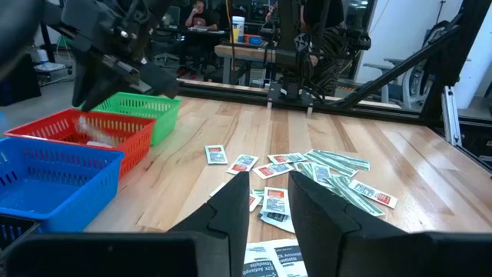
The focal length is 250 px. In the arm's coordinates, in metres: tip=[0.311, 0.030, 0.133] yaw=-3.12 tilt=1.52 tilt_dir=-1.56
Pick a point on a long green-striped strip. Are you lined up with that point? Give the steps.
Long green-striped strip: pixel (346, 170)
Where the gripper would land if lowered straight down: below the picture
Gap right in the picture ~ 0.158 m
Gap up in the picture ~ 0.265 m
Picture right, in the arm's axes = (cos(yaw), sin(yaw)) = (cos(-3.12), sin(-3.12)) = (-1.000, -0.022)
Picture up, in the arm's axes = (-sin(yaw), cos(yaw)) = (0.022, -1.000)
Move = gap right * picture right + gap up * picture up = 0.158 * (-1.000, -0.022) + 0.265 * (0.022, -1.000) = (-0.152, -0.268) m
New position = tip + move = (0.311, 0.030) + (-0.152, -0.268) = (0.159, -0.238) m
Distance to move = sqrt((-0.152)**2 + (-0.268)**2) = 0.308 m
Lined up (within 0.02 m)? 0.308 >= 0.02, so no
